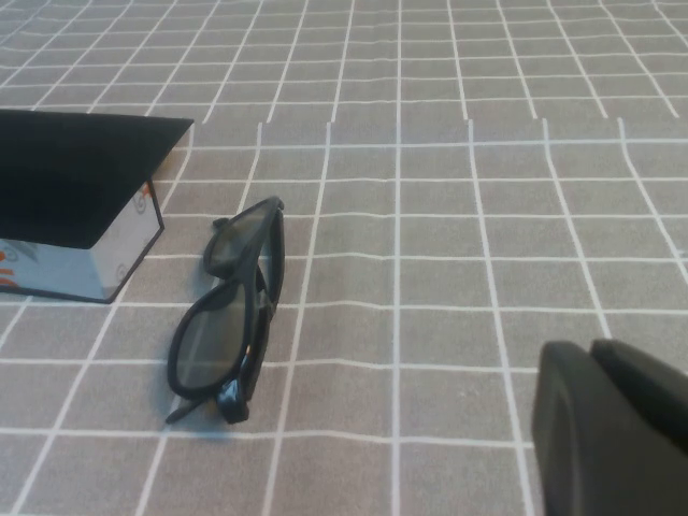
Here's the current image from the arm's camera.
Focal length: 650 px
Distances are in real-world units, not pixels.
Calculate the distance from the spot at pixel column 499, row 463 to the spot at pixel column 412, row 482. ~3.7 centimeters
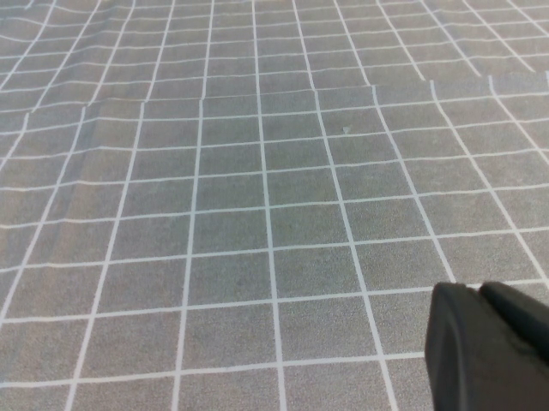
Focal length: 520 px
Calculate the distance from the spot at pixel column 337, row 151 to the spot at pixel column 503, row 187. ~13.0 centimeters
